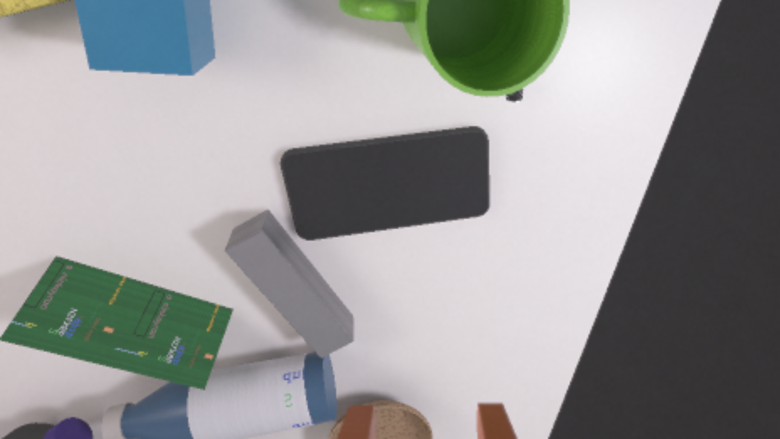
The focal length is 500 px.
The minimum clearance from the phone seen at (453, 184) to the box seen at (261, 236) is 7 mm.
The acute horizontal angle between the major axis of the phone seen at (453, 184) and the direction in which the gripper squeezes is 4°.
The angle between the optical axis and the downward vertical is 28°.
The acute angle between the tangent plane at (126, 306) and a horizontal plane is 67°.
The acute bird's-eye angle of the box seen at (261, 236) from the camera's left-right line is 60°.
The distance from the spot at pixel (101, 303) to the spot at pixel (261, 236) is 128 mm.
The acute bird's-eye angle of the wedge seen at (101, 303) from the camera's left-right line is 26°.
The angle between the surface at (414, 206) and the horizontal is 0°.
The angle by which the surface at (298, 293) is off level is 1°.
